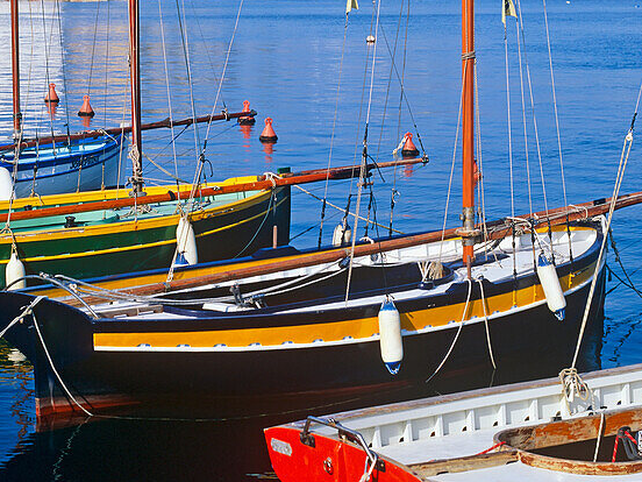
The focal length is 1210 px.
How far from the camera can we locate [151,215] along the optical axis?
23.3 metres

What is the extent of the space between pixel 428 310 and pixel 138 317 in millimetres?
4047

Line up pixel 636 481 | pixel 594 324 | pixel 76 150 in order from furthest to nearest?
pixel 76 150 > pixel 594 324 > pixel 636 481

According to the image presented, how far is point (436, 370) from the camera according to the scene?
17.5 m

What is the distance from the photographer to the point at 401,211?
1306 inches

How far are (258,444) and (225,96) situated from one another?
48.7 metres

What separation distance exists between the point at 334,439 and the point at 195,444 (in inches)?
214

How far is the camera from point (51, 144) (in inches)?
1258

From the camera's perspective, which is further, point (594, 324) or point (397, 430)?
point (594, 324)

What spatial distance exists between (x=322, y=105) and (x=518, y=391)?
155ft

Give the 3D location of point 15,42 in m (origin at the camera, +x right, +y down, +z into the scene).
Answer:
(-7.84, -5.09, 30.85)

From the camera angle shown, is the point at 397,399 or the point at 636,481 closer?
the point at 636,481

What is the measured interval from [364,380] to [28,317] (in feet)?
15.4

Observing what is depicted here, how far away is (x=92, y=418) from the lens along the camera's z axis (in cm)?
1679

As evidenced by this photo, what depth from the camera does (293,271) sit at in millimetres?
18744

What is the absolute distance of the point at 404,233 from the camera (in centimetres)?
2803

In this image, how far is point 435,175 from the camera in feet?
131

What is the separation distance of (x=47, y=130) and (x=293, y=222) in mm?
18602

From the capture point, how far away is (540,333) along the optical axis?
61.3ft

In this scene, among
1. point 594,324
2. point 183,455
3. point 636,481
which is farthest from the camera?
point 594,324

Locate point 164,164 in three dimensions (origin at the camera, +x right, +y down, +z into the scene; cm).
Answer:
(-535, -260, 4132)

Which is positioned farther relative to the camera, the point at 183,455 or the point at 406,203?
the point at 406,203

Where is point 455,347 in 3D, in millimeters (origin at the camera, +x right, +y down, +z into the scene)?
(1930, 1527, 17584)
